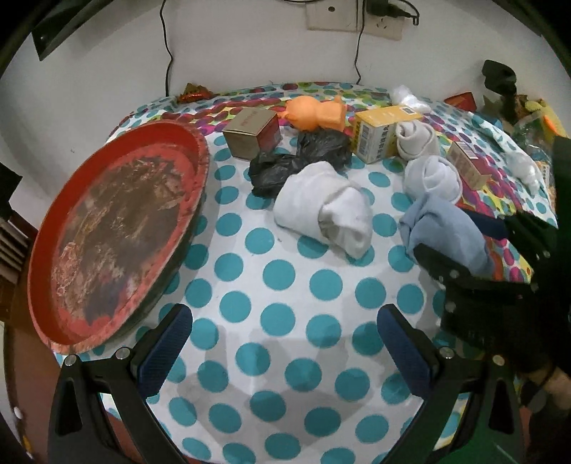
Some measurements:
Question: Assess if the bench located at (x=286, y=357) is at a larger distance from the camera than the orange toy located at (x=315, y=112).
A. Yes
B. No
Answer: B

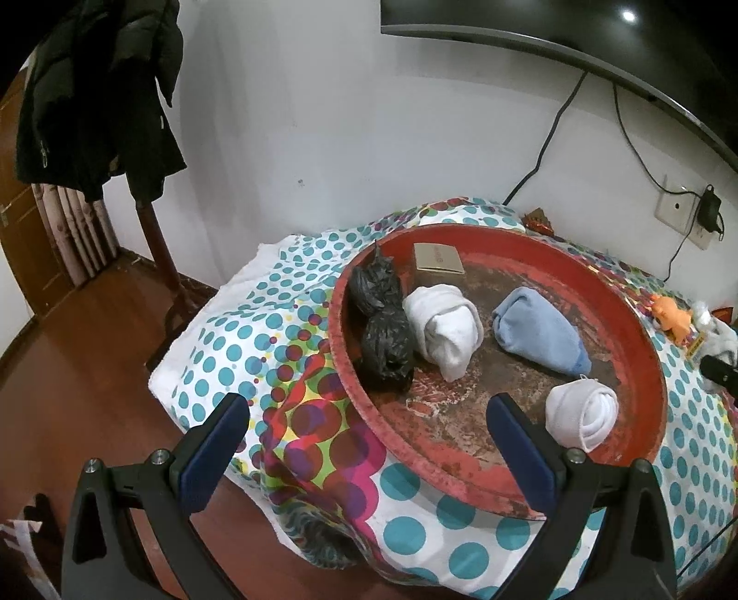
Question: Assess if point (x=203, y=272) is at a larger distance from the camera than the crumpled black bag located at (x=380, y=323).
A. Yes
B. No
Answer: A

